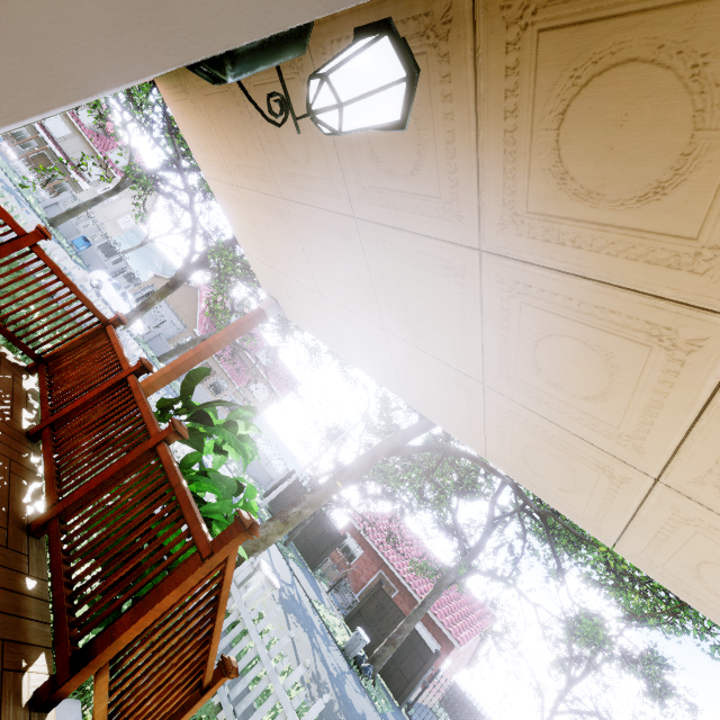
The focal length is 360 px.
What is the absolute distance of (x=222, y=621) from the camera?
2.24 metres

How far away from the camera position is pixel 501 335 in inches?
78.6

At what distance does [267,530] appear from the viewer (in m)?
8.85

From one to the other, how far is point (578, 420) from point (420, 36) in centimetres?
189

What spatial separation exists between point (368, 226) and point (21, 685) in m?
2.95

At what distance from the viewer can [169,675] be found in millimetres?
2168

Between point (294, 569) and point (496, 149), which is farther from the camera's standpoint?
point (294, 569)

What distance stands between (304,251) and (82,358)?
268 centimetres

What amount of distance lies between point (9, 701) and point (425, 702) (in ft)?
96.0

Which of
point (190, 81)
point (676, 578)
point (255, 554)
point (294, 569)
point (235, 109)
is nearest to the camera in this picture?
point (676, 578)

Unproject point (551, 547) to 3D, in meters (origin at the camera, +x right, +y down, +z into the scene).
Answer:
(5.47, 5.34, 10.26)

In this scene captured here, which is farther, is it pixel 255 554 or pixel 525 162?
pixel 255 554

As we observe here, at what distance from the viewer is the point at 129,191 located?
118 feet

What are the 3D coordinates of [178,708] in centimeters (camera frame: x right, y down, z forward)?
(-120, 230, 238)

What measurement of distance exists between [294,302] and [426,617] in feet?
78.8

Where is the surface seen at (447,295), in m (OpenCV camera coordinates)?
(0.52, -0.39, 2.15)

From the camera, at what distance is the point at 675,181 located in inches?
40.8

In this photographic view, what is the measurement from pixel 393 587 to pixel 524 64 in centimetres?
2708

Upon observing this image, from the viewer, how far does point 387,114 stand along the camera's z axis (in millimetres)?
1051

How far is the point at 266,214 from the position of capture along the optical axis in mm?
3580

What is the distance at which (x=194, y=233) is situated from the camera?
47.4 ft

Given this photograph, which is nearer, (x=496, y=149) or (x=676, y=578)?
(x=496, y=149)

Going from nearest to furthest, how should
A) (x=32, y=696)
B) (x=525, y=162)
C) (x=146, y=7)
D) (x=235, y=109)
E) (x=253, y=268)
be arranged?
(x=146, y=7) < (x=525, y=162) < (x=32, y=696) < (x=235, y=109) < (x=253, y=268)
